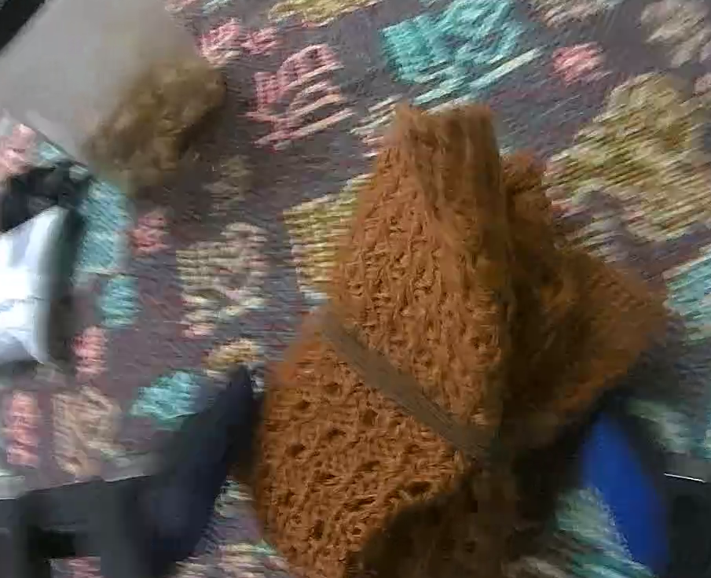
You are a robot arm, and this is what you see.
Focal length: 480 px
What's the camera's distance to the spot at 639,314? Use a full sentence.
The distance between the lens and the spot at 639,314 is 0.091 metres.
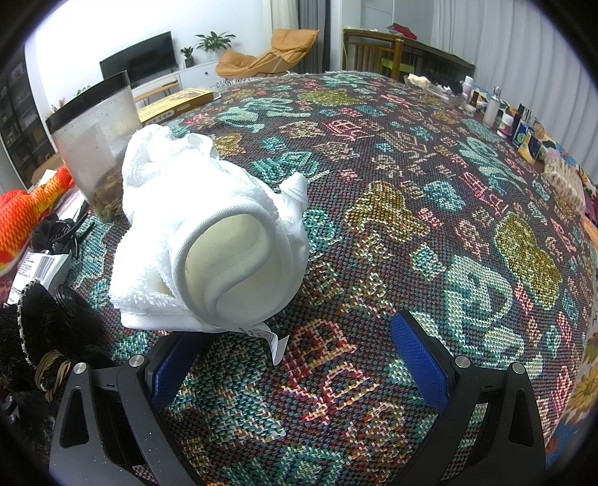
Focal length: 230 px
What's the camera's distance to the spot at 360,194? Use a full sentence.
The distance between the lens and the spot at 360,194 is 0.169 metres.
